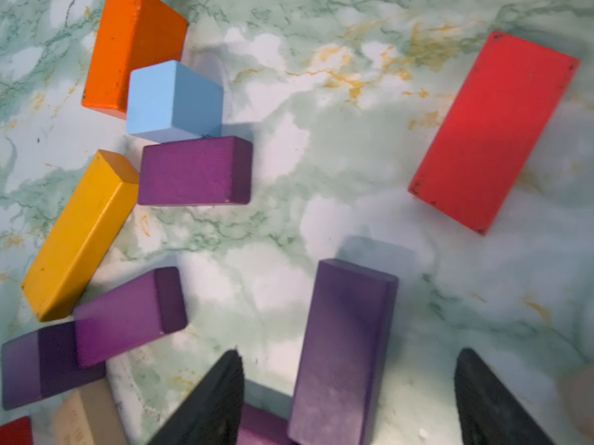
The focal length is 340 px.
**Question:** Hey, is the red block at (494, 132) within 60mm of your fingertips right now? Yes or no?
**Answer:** no

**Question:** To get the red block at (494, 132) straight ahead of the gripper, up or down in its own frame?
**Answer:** up

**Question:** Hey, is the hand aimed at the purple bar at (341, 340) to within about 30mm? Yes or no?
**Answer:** yes

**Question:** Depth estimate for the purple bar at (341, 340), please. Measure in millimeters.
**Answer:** 120mm

